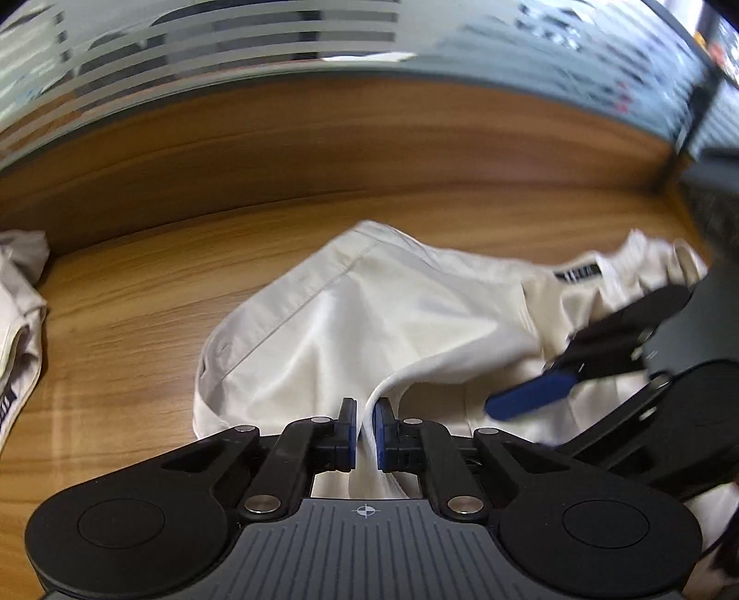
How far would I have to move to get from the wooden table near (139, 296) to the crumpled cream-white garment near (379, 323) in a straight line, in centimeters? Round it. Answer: About 21cm.
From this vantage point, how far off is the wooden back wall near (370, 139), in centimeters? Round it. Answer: About 30cm.
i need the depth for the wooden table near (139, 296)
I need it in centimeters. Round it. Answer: About 26cm.
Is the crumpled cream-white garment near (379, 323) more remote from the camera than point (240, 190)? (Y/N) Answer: N.
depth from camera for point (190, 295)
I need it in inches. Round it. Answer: About 10in.
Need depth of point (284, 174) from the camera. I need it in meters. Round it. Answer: About 0.31m.
